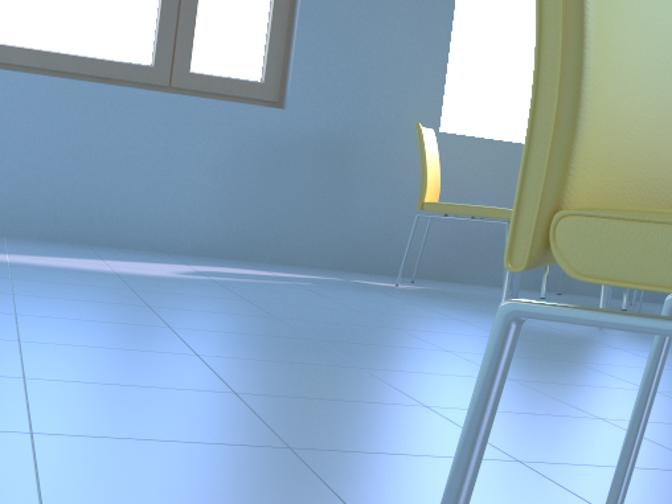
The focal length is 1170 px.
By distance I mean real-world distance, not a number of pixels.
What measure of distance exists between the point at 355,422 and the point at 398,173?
3.73 meters

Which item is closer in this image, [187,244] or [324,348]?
[324,348]

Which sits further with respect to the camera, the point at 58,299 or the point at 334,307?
the point at 334,307

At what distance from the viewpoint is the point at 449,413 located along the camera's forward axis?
6.82 feet

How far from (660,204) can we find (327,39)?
464 centimetres

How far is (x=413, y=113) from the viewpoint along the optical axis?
5.54 m

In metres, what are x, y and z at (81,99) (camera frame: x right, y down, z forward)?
(-1.11, -0.67, 5.11)

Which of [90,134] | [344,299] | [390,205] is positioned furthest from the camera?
[390,205]

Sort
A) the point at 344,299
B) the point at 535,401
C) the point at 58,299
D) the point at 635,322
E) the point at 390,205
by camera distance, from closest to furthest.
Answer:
the point at 635,322, the point at 535,401, the point at 58,299, the point at 344,299, the point at 390,205

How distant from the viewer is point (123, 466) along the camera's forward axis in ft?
4.71

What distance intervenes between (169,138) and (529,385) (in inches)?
120

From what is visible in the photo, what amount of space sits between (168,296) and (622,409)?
4.98 feet

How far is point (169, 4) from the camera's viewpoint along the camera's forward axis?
5.23 metres

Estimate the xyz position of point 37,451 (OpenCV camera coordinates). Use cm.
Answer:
(-37, 25, 145)

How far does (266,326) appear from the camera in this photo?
119 inches

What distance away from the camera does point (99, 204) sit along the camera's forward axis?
203 inches

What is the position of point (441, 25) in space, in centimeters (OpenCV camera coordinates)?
(50, -107, 555)

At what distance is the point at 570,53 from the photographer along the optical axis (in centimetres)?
66

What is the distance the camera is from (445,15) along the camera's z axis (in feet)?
18.2

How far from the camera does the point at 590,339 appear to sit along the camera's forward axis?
3720 millimetres

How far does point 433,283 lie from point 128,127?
5.09 feet

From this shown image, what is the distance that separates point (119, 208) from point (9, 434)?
12.2ft

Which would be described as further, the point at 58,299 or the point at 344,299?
the point at 344,299
